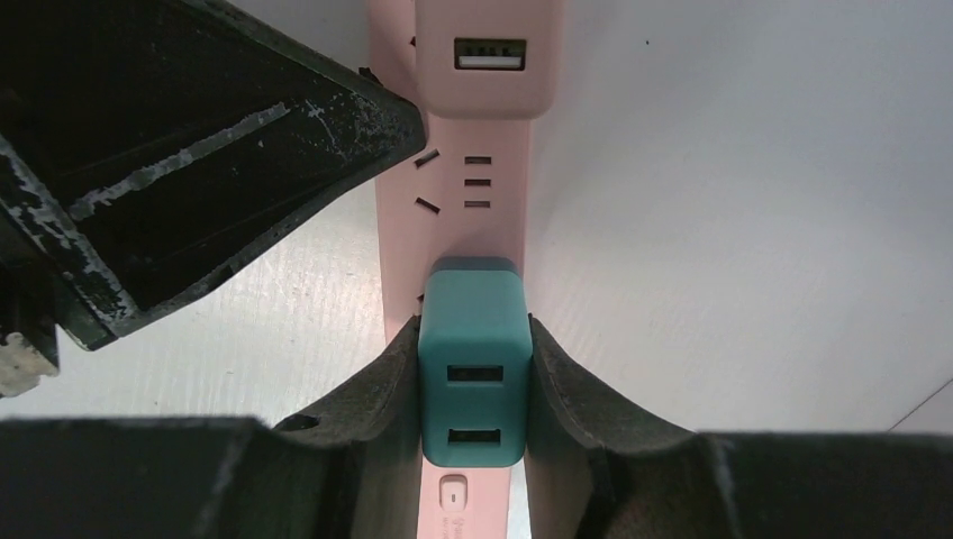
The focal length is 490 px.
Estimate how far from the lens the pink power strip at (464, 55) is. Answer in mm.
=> 84 mm
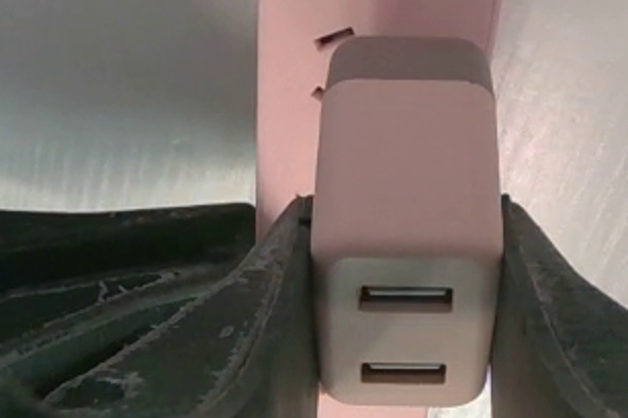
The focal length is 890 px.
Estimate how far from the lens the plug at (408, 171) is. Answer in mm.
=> 121 mm
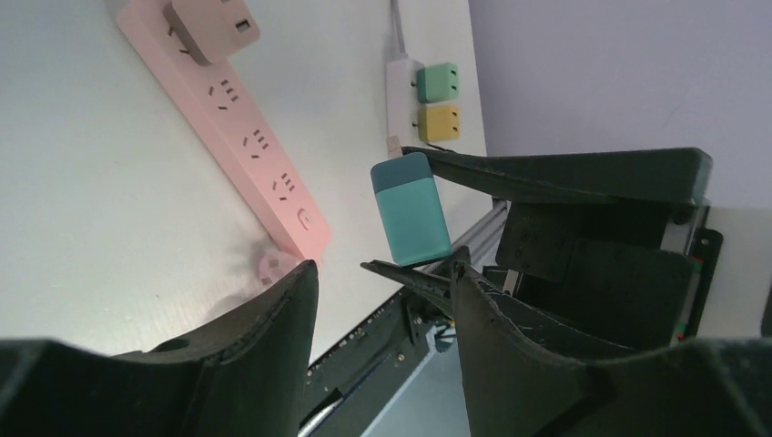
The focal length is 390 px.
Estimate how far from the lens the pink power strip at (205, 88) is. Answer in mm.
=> 271 mm
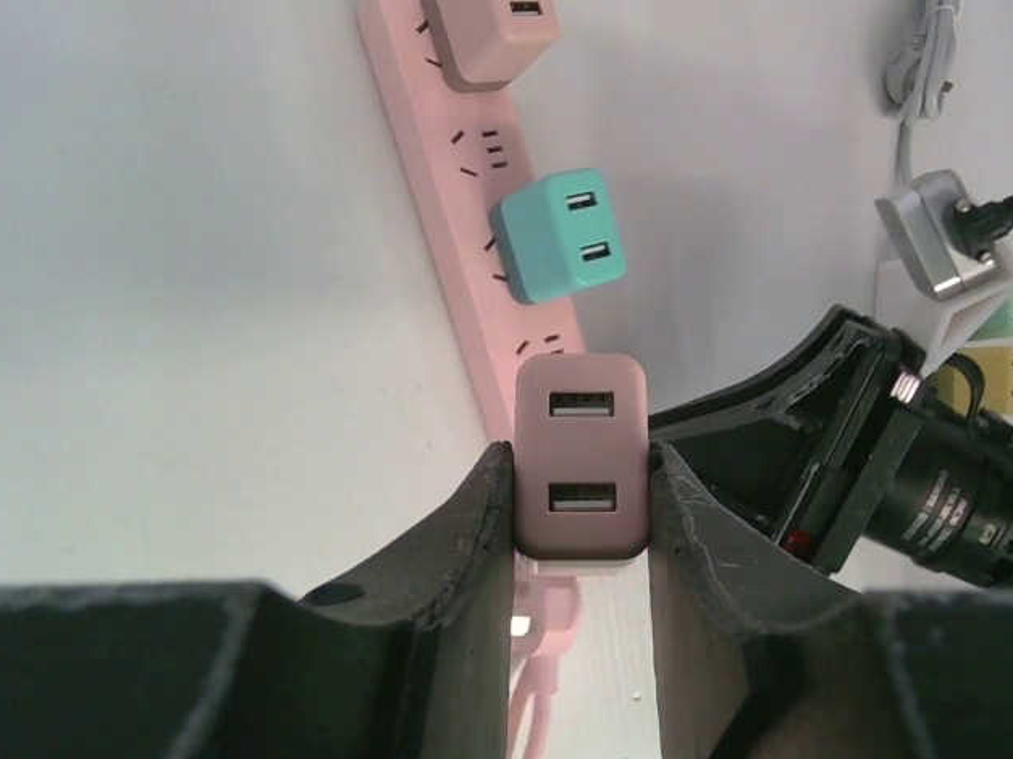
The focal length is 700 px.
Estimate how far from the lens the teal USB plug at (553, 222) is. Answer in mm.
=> 250 mm
